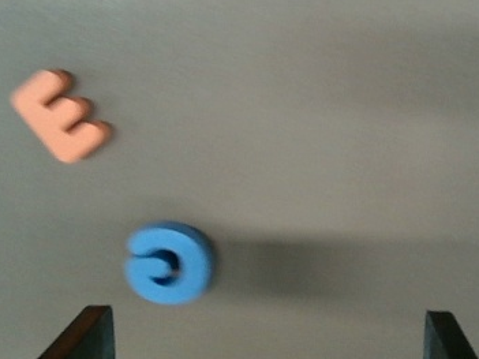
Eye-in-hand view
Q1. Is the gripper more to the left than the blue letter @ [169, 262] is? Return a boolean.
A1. False

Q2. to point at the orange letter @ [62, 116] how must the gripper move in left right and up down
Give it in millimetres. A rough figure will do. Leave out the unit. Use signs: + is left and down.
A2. (77, -66)

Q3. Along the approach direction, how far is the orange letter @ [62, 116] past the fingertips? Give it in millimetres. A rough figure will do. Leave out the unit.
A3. 33

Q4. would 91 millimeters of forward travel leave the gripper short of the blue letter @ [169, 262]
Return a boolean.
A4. False

